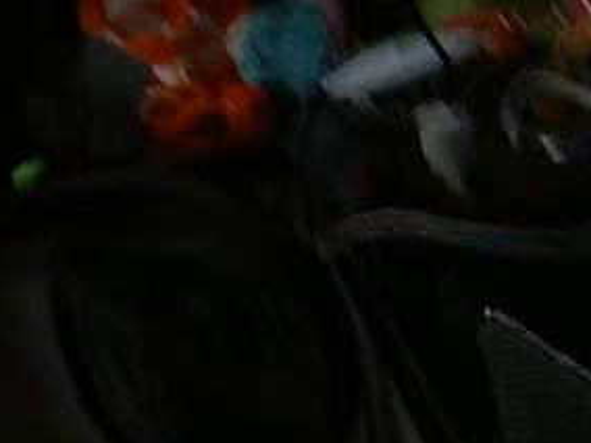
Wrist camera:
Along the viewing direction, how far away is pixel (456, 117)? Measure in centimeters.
I'd estimate 63.3 centimeters.

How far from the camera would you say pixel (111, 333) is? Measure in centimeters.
Somewhere near 83.6 centimeters.

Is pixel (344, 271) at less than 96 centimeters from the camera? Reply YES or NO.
YES

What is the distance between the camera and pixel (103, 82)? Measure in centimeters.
108.0 centimeters.

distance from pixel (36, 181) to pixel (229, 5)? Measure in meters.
About 0.435 meters, straight-line.

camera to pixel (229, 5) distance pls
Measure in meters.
Depth: 1.331 meters.

